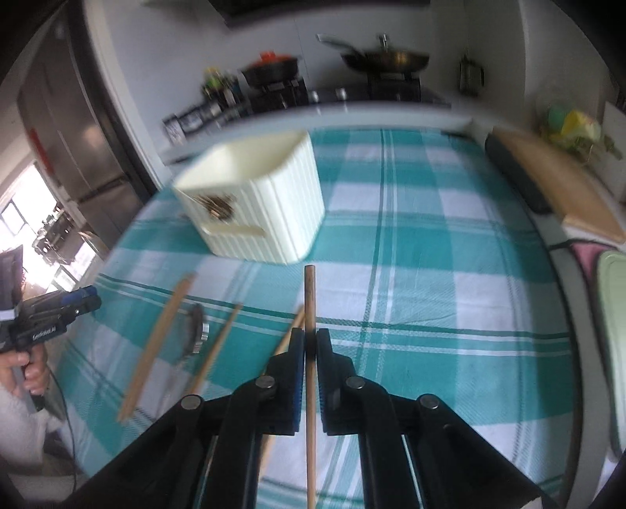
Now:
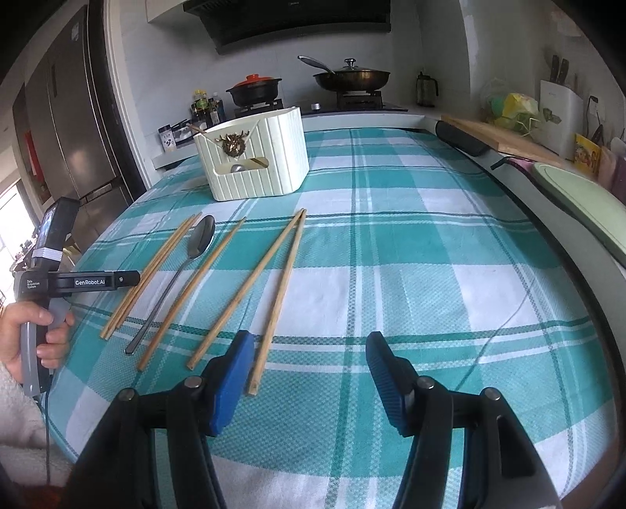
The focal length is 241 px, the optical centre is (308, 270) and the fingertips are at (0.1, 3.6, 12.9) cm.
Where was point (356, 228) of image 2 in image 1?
[362, 355]
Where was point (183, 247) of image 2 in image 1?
[177, 332]
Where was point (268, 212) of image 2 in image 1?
[267, 297]
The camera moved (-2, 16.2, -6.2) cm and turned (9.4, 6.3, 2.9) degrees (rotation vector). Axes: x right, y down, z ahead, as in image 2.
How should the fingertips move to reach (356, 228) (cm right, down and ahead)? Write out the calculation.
Same point in image 1: (362, 355)
Lens distortion: small
Without the rotation = (362, 355) rotated by (-9.4, -6.3, -2.9) degrees = (343, 398)
Parallax in y = 398 − 228 = 170 px
Pixels from centre = 398 − 270 = 128 px
Depth = (focal length × move down − pixels from centre × move ahead) / parallax = (241 × 16.2 − 128 × (-6.2)) / 170 = (3904.2 − (-793.6)) / 170 = 4697.8 / 170 = 27.6 cm
Right of the camera = (x − centre x) × depth / focal length = (356 − 308) × 27.6 / 241 = 5.5 cm
Down from the camera = (y − centre y) × depth / focal length = (228 − 270) × 27.6 / 241 = -4.8 cm
Offset = (right, down, depth) − fingertips = (5.5, -4.8, 27.6) − (0.1, 3.6, 12.9) = (5.4, -8.4, 14.7) cm
Would the fingertips close on that exact spot? no
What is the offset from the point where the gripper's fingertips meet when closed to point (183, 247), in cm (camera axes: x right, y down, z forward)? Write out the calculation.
Same point in image 1: (177, 332)
Lens distortion: too large to triangulate
Estimated depth ≈ 29.9 cm
Right of the camera ≈ -17.2 cm
Down from the camera ≈ -3.2 cm
Offset = (right, down, depth) − fingertips = (-17.2, -3.2, 29.9) − (0.1, 3.6, 12.9) = (-17.3, -6.8, 17.0) cm
Would the fingertips close on that exact spot? no
